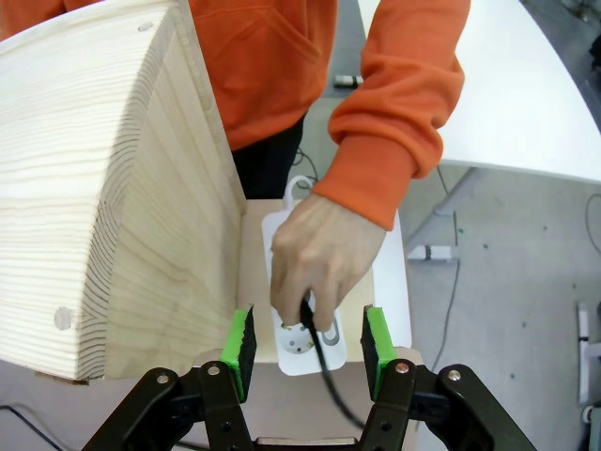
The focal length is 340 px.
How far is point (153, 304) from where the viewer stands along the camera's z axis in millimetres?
157

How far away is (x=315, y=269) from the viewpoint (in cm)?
25.3

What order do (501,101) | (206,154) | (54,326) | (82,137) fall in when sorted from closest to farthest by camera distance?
(54,326)
(82,137)
(206,154)
(501,101)

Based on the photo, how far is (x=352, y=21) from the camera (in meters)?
1.932

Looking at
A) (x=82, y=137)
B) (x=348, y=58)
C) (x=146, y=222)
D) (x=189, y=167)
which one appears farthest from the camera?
(x=348, y=58)

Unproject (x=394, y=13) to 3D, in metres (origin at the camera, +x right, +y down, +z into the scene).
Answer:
(0.085, -0.200, 0.256)

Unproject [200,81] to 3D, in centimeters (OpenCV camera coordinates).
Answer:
(-6.6, -10.1, 20.4)

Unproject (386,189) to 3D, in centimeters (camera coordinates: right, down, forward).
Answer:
(6.7, -3.5, 26.1)

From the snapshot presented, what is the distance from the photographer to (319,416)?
380mm

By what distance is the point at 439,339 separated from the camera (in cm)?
126.2

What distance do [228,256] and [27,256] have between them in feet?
0.832

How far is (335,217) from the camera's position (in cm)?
26.0

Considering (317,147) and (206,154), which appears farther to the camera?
(317,147)

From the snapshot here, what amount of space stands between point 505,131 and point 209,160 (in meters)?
0.582

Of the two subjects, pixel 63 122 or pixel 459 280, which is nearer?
pixel 63 122

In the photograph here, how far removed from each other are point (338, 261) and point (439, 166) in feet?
4.828

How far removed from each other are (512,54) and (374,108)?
0.715m

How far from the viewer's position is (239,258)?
0.404 meters

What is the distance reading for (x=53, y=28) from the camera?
14.6 cm

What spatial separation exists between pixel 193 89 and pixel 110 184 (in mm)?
117

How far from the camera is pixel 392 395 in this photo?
90 millimetres

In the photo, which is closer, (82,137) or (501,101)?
(82,137)

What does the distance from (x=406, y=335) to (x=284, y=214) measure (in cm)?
19.8
